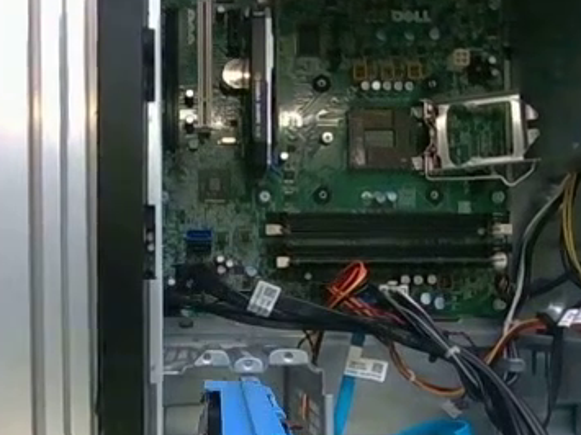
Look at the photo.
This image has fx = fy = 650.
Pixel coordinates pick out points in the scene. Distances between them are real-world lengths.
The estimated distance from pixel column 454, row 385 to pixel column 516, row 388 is 5 cm.
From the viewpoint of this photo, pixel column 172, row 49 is 43 cm away.
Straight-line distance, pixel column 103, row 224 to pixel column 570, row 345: 26 cm.
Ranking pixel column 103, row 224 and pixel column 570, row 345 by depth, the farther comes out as pixel column 570, row 345.
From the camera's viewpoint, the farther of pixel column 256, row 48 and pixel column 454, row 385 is pixel column 454, row 385.
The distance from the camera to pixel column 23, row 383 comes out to 42 cm.
